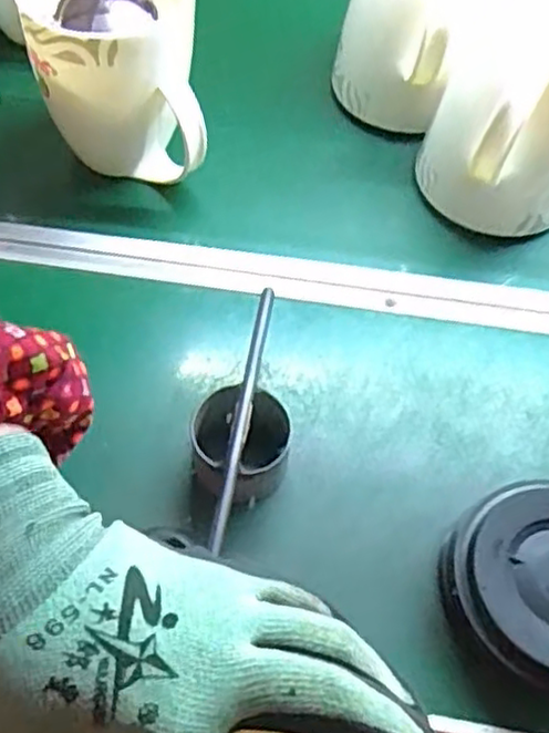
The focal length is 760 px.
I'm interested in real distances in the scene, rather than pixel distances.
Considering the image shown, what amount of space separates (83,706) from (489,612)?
36.9 centimetres

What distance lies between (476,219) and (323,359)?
0.20 meters

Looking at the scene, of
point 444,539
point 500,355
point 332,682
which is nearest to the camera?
point 332,682

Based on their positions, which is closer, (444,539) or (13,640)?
(13,640)

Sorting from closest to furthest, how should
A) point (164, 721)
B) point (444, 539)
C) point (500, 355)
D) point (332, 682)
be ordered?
1. point (164, 721)
2. point (332, 682)
3. point (444, 539)
4. point (500, 355)

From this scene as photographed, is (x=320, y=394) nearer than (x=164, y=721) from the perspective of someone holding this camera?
No

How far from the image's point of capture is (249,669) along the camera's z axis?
23.5 cm

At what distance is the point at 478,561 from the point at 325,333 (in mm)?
230

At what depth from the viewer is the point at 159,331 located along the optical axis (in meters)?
0.65

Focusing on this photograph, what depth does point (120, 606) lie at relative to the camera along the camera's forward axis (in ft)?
0.78

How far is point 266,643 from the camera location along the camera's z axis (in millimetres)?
247

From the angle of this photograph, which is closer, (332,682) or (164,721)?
(164,721)

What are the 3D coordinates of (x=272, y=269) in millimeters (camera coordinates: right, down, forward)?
(-4, -87, 689)

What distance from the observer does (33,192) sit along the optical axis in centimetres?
72.8

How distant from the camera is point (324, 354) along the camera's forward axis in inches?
25.86

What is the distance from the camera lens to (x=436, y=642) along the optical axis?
0.55 m

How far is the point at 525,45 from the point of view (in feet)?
2.12

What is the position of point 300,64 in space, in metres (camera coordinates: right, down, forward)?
(0.023, -0.304, 0.774)

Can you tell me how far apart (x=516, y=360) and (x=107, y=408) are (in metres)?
0.35

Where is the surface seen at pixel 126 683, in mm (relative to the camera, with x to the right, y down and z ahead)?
(-44, 94, 218)

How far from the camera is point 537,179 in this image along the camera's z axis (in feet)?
2.26

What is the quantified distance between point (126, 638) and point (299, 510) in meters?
0.36

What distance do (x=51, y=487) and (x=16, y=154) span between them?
552 millimetres
